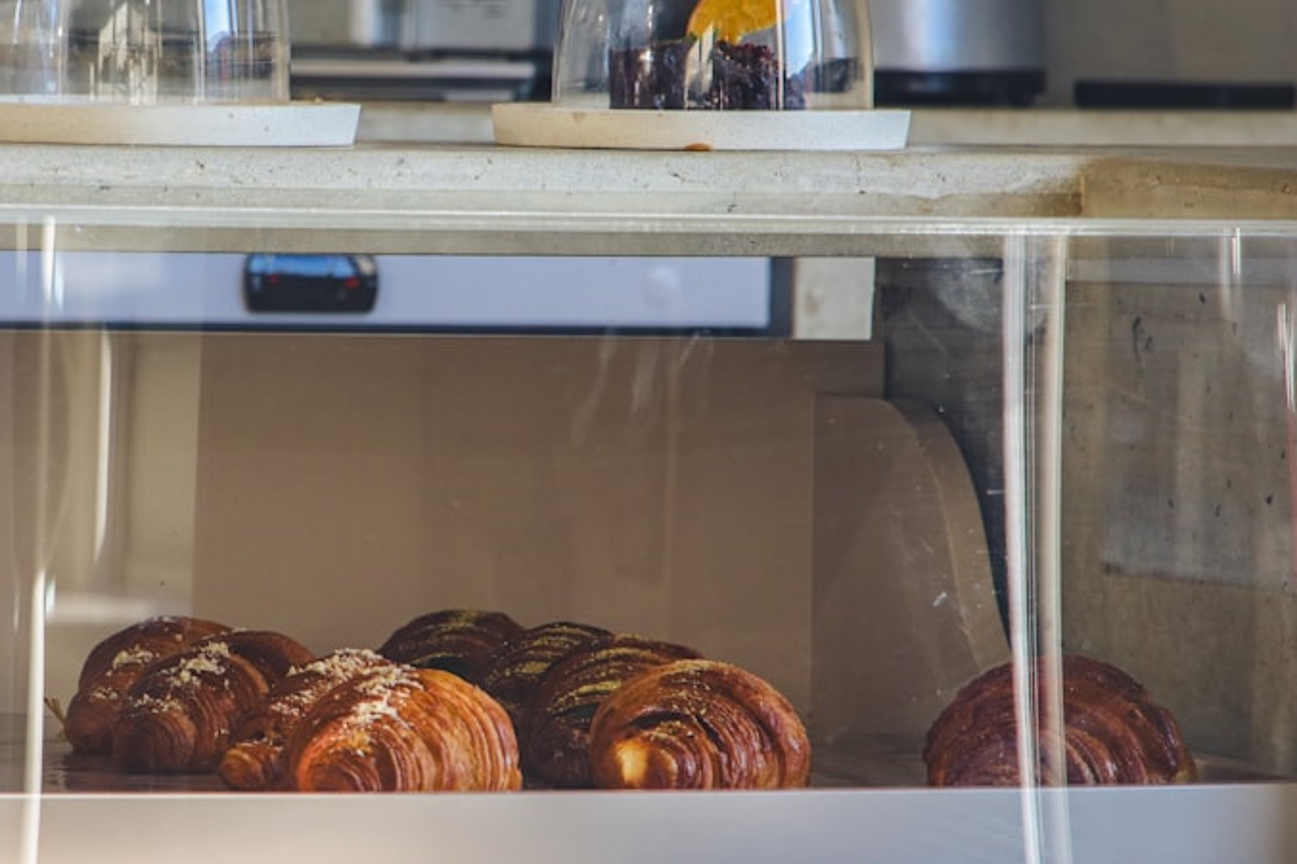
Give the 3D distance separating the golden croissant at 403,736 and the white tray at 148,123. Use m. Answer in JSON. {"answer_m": 0.36}
